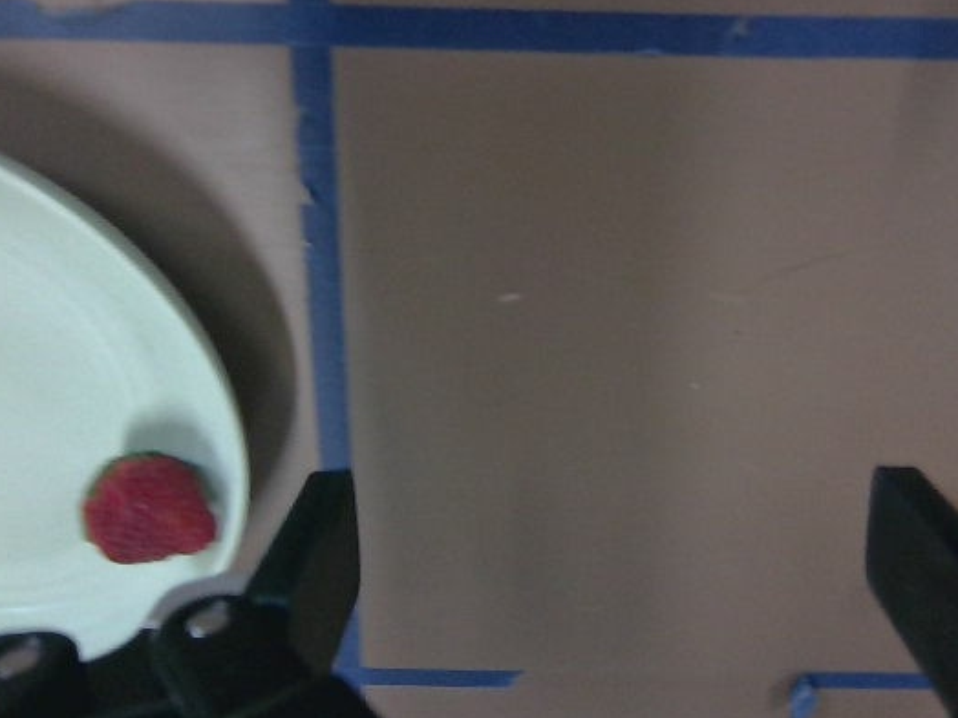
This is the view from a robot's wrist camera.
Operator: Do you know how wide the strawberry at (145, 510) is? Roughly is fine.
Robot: 0.03 m
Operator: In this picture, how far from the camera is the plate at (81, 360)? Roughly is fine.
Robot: 0.23 m
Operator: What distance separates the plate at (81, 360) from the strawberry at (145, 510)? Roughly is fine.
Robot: 0.04 m
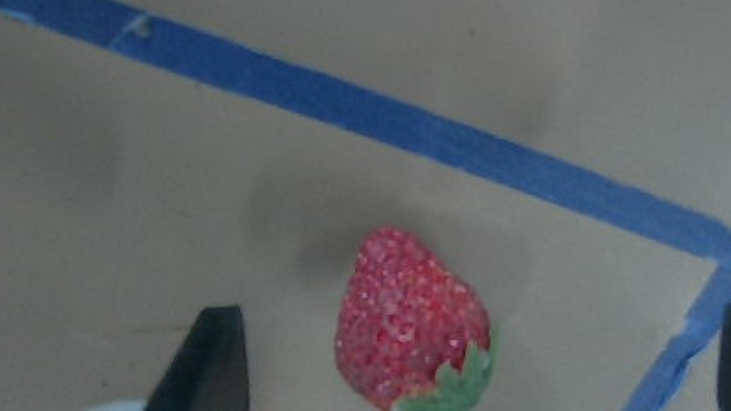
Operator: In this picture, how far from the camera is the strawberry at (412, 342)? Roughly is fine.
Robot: 0.15 m
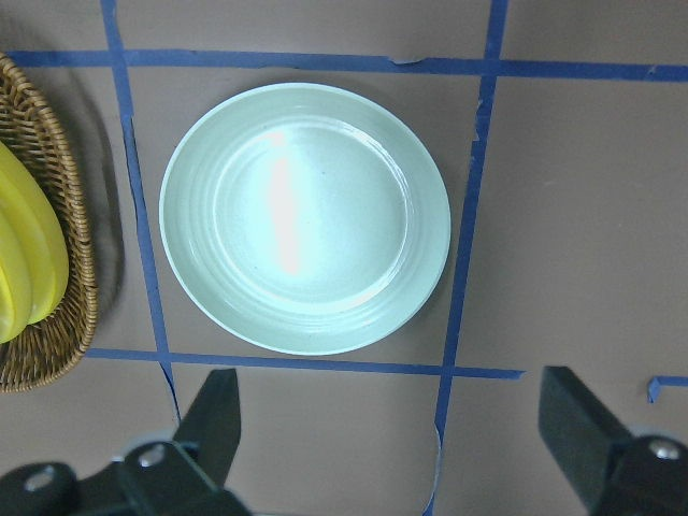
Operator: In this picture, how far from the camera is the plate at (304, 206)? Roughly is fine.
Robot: 0.35 m
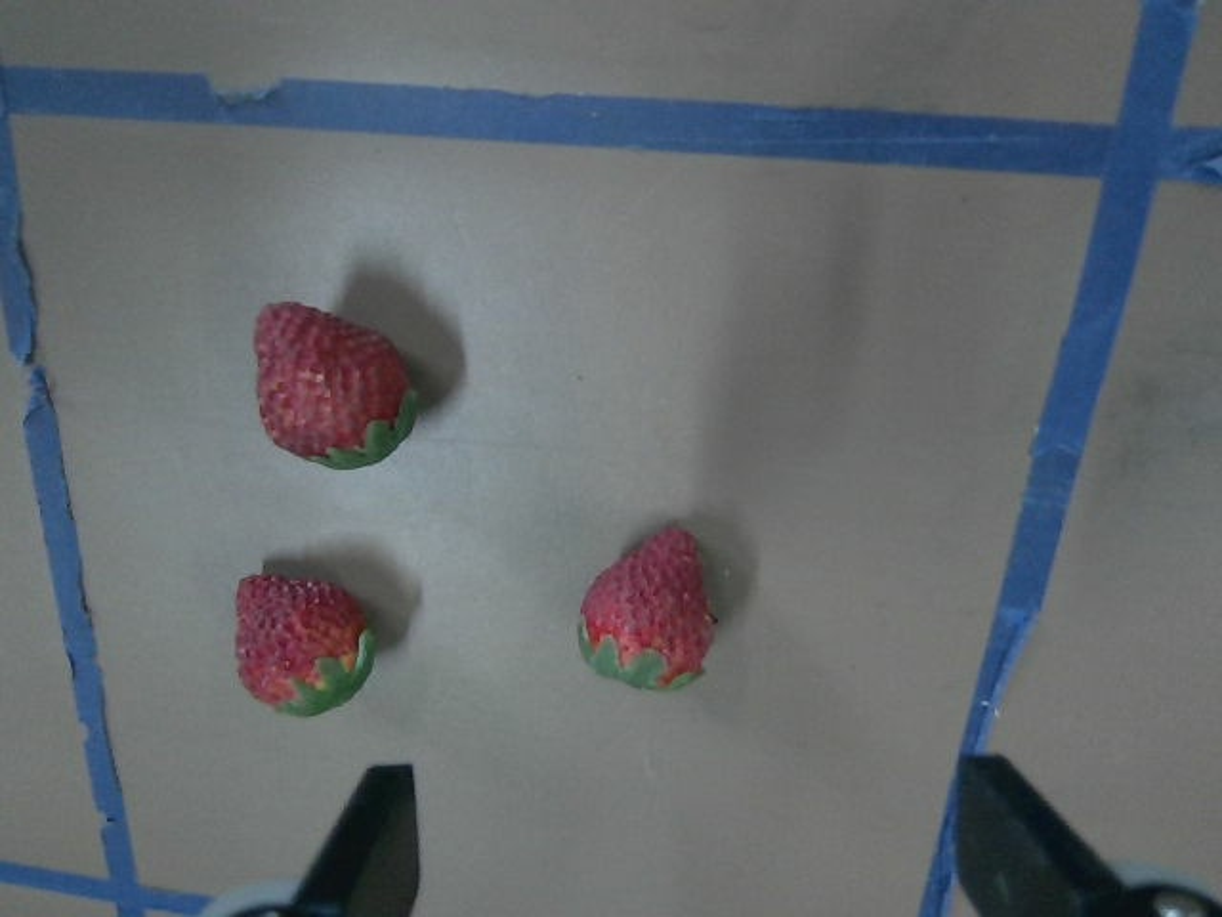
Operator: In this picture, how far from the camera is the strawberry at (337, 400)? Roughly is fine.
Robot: 0.18 m
